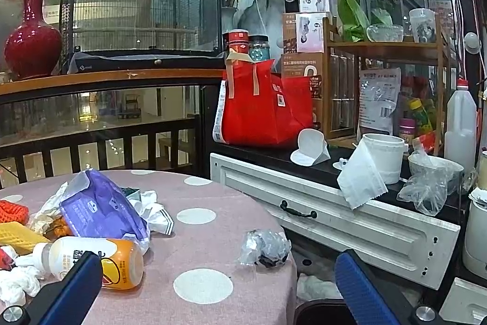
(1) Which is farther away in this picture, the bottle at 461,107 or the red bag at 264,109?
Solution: The more distant is the red bag.
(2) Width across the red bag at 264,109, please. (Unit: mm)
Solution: I'd estimate 301 mm.
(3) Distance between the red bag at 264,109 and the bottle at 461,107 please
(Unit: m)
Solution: About 0.542 m, straight-line.
